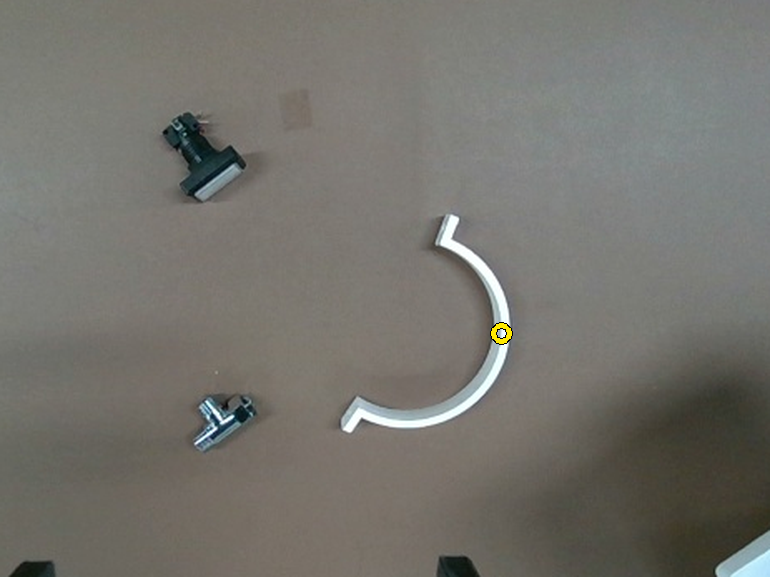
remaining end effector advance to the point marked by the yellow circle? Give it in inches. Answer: 14.2 inches
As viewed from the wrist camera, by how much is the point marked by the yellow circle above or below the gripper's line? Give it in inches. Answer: 1.1 inches up
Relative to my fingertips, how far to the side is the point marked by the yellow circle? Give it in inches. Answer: 7.1 inches right
